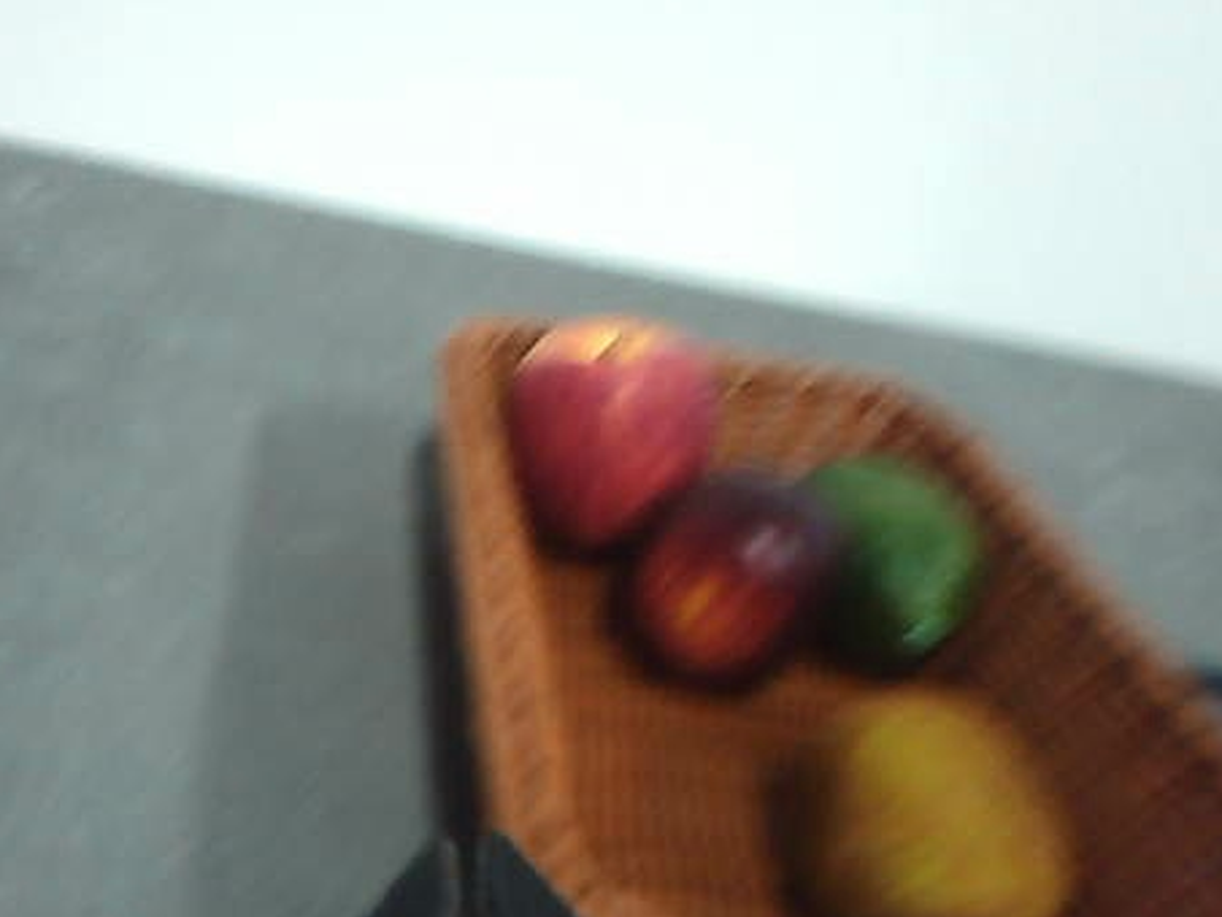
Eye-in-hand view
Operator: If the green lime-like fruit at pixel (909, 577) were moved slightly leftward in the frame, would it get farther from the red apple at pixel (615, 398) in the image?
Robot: No.
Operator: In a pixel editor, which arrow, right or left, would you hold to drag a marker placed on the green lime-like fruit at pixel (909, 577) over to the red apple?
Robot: Left.
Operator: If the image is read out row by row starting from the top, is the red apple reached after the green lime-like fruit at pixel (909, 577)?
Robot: No.
